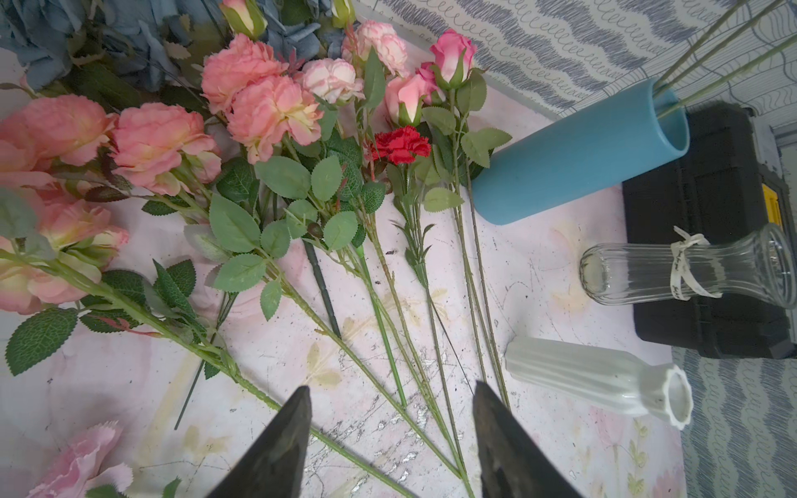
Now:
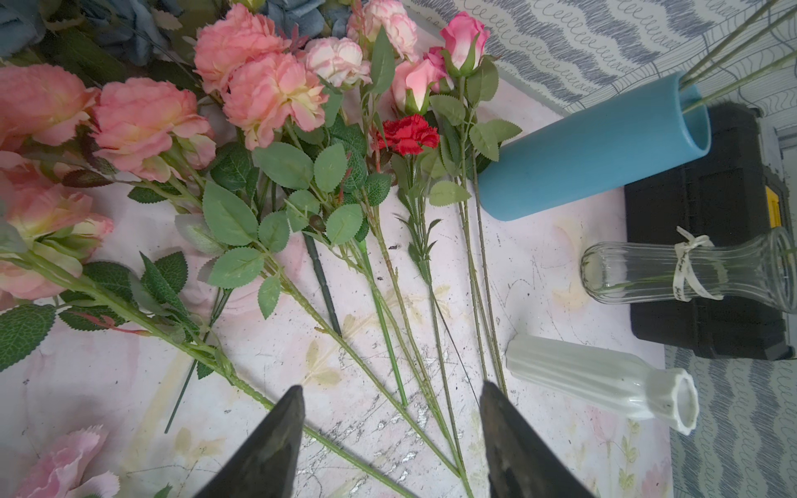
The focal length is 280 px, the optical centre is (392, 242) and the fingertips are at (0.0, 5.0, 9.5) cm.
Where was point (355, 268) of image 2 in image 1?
[353, 273]
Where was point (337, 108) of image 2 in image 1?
[333, 122]
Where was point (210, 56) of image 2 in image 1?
[215, 81]
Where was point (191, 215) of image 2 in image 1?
[198, 225]
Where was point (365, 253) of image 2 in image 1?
[363, 258]
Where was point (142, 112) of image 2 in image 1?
[155, 133]
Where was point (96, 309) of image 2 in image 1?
[113, 313]
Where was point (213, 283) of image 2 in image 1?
[219, 287]
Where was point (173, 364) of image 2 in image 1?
[182, 365]
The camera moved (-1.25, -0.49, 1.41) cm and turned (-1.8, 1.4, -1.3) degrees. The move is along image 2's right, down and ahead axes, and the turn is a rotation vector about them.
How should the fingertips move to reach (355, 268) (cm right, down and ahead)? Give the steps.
Same point in image 1: (353, 273)
Lens distortion: small
With the camera's turn undone = (353, 273) rotated by (1.8, -1.4, 1.3) degrees = (346, 263)
Shift in x = 346 - 355 = -9 px, too small to triangulate
Depth by eye ≈ 27.4 cm
Right of the camera = (x - centre x) · depth / focal length = (355 - 392) · 27.4 / 280 = -3.6 cm
Down from the camera = (y - centre y) · depth / focal length = (268 - 242) · 27.4 / 280 = 2.5 cm
Offset = (right, down, depth) - fingertips = (-3.6, 2.5, 27.4) - (0.0, 5.0, 9.5) = (-3.6, -2.5, 17.9) cm
Between the fingers? no
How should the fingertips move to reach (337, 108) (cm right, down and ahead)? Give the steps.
Same point in image 1: (333, 122)
Lens distortion: small
With the camera's turn undone = (333, 122) rotated by (1.8, -1.4, 1.3) degrees = (328, 109)
Shift in x = 328 - 337 = -9 px, too small to triangulate
Depth by eye ≈ 26.4 cm
Right of the camera ≈ -5.2 cm
Down from the camera ≈ -11.9 cm
Offset = (right, down, depth) - fingertips = (-5.2, -11.9, 26.4) - (0.0, 5.0, 9.5) = (-5.2, -16.9, 16.9) cm
Between the fingers? no
